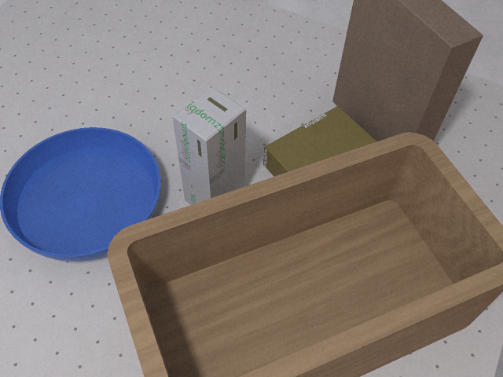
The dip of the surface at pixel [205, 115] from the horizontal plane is 0 deg.
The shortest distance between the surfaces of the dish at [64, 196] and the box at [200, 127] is 13 mm.
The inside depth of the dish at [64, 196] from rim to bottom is 13 mm.
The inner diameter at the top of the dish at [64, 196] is 91 mm.
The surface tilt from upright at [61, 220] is 90 deg.
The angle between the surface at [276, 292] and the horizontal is 0 deg.
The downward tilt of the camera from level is 55 deg.
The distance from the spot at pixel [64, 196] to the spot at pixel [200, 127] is 116 mm.
